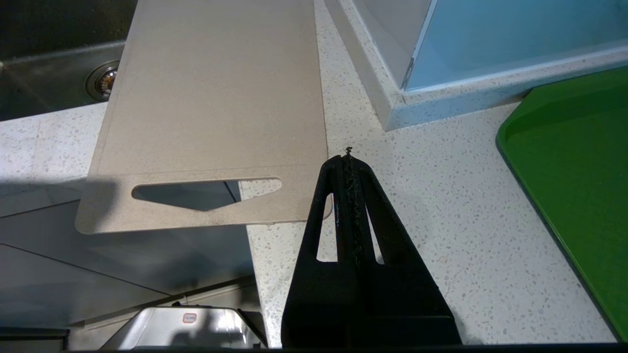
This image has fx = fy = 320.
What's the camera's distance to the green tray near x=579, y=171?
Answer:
345 mm
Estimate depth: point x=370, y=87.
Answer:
370 mm
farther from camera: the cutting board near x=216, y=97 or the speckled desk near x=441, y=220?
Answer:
the cutting board
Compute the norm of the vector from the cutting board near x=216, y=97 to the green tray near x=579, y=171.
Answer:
421 mm
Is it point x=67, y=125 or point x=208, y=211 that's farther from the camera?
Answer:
point x=67, y=125
